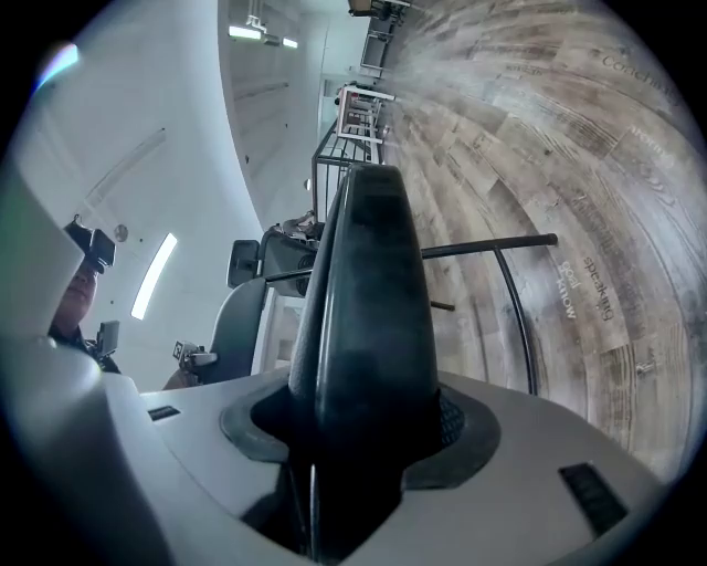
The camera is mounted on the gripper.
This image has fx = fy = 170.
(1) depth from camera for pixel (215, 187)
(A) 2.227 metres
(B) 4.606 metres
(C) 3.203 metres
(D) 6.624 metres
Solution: (A)
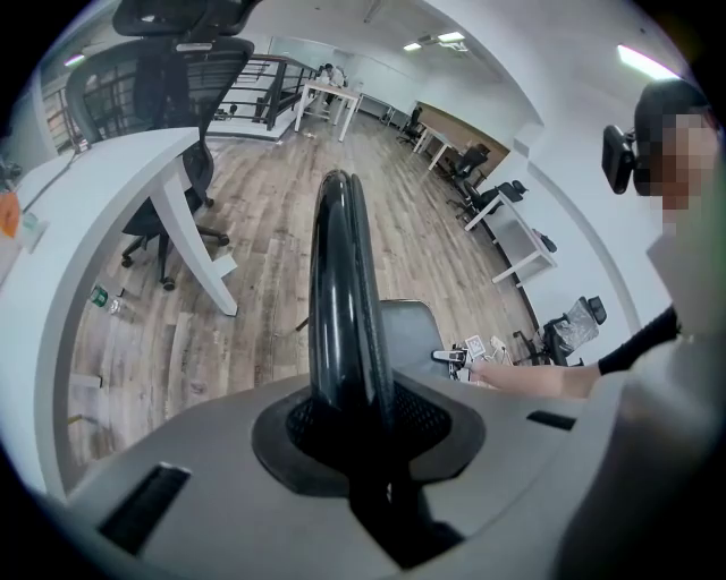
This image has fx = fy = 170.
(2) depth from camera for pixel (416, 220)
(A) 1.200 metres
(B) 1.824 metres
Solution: (B)
